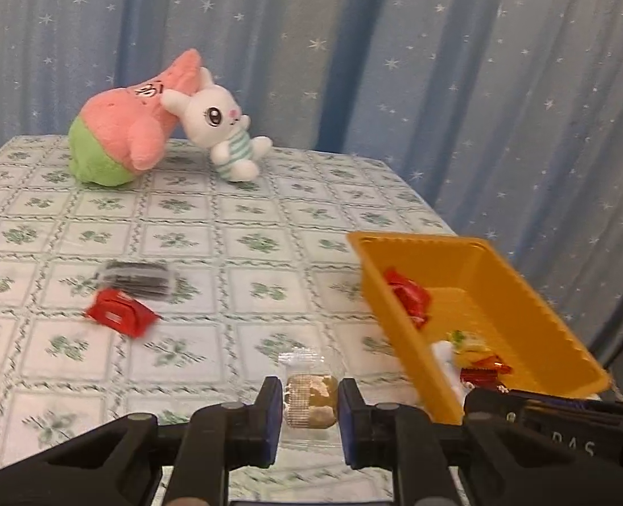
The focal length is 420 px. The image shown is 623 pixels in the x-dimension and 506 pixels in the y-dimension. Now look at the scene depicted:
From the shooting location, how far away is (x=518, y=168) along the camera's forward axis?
93.6cm

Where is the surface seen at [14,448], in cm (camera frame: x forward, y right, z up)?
(23.2, -22.0, -13.9)

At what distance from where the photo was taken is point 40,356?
30.8 cm

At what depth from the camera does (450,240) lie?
52.5 cm

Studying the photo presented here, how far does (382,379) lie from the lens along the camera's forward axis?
0.384 m

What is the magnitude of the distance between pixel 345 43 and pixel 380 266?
0.580 metres

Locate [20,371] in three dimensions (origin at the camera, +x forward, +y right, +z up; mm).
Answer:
(290, -247, -96)

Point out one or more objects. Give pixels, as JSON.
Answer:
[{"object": "clear-wrapped biscuit-coloured snack", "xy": [312, 399]}]

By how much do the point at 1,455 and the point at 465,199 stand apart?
104.3 cm

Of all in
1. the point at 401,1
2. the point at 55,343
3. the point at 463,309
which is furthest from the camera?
the point at 401,1

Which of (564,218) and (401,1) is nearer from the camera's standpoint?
(401,1)

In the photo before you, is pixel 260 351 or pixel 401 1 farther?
pixel 401 1

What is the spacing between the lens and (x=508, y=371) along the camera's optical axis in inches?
15.83

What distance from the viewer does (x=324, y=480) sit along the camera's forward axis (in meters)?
0.284

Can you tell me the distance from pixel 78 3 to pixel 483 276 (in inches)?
37.99

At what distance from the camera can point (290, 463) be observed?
0.952 ft

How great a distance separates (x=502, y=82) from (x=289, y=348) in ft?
2.659

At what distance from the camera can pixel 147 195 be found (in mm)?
572
